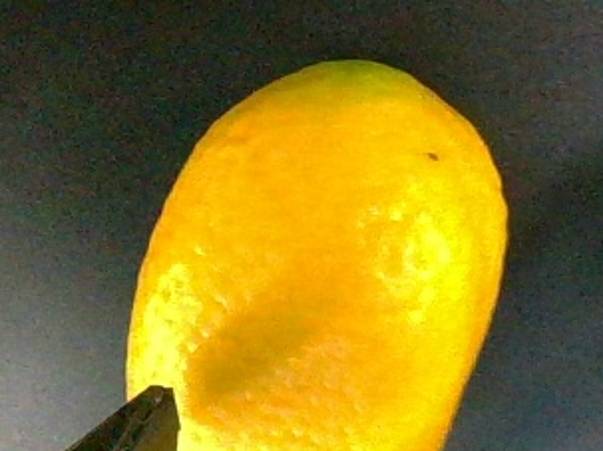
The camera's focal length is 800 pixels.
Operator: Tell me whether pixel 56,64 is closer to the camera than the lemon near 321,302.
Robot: no
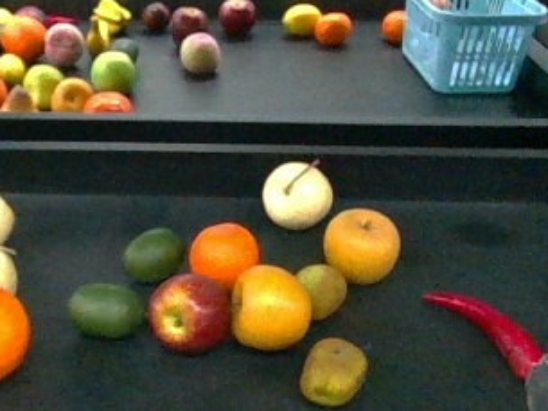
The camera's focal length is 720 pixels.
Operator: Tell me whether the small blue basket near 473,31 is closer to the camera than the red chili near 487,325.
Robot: no
